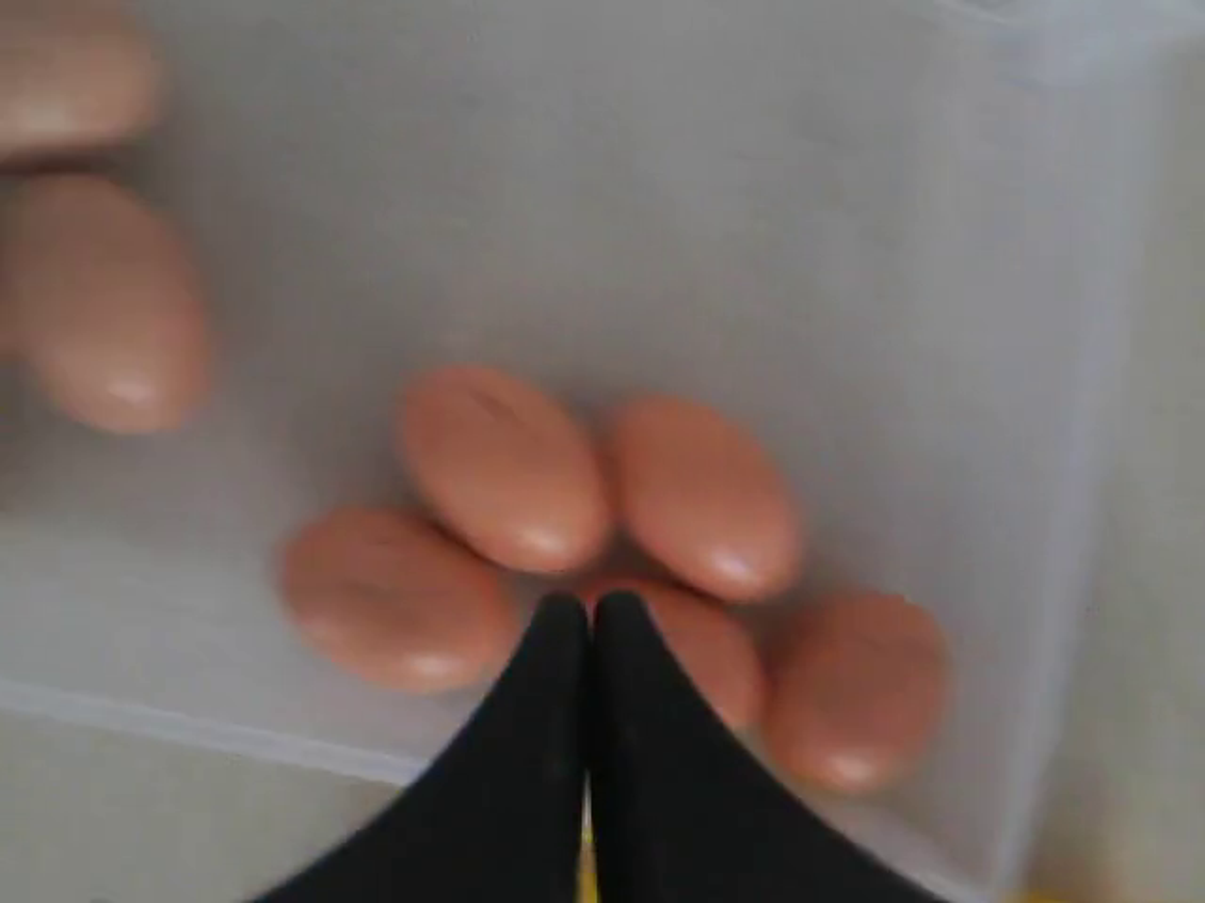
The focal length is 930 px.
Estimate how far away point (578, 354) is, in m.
0.269
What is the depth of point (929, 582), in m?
0.292
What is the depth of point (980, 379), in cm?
29.5
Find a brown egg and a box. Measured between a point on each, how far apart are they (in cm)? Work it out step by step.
Brown egg: at (390, 601), depth ≈ 21.7 cm
Box: at (842, 221), depth ≈ 28.4 cm
Difference in the image plane ≈ 16.0 cm
Depth difference = 28.4 - 21.7 = 6.7 cm
Total distance = sqrt(difference in the image plane^2 + depth difference^2) = sqrt(16.0^2 + 6.7^2) = 17.3 cm
